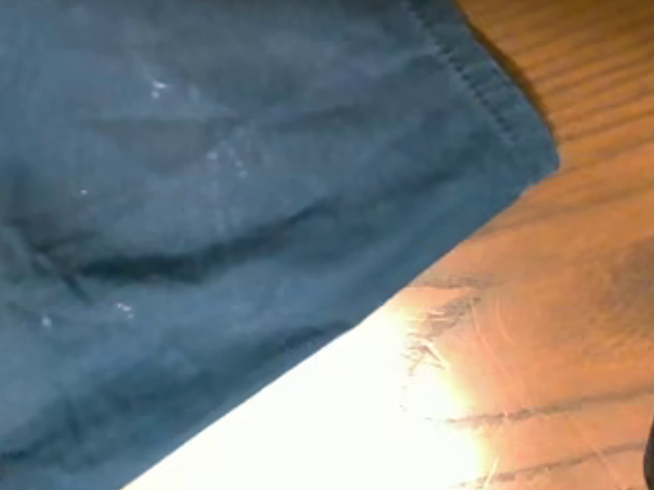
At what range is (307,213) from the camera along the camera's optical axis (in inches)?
8.99

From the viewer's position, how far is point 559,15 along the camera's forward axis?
213 mm

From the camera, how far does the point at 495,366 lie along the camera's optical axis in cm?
24.0

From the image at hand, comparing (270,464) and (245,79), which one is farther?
(270,464)

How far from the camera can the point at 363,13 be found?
0.213m

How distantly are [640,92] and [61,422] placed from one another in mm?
232

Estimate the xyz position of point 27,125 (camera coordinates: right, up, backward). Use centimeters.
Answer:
(-10.1, 4.1, -22.2)

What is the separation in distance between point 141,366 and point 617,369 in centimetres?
16.8

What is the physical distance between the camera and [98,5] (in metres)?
0.213

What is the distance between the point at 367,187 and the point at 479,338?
0.217 ft

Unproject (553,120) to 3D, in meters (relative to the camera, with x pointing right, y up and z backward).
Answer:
(0.074, 0.041, -0.220)

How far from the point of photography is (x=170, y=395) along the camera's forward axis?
24.4cm

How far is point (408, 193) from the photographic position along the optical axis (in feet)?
0.743

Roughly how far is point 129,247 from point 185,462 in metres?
0.083

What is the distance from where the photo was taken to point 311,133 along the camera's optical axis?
222mm

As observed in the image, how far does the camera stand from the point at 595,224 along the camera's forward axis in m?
0.228

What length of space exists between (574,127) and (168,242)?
14.1 cm

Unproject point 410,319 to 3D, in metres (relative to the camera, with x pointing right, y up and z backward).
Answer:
(0.029, -0.026, -0.236)

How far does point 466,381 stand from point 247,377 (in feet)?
0.255

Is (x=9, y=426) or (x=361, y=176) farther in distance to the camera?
(x=9, y=426)
